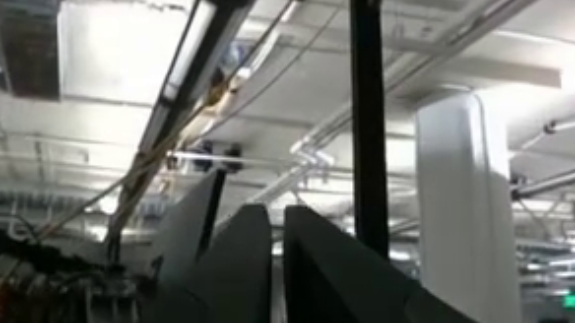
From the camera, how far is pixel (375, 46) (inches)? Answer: In this image, the depth of pixel (375, 46) is roughly 34.5 inches.
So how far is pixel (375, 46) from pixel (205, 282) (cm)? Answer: Taking depth into account, pixel (375, 46) and pixel (205, 282) are 82.8 centimetres apart.
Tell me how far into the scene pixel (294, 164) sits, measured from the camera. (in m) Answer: The z-distance from the camera to pixel (294, 164) is 5.165 metres.
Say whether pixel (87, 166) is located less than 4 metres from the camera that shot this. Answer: nope
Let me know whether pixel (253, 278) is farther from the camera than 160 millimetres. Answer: nope
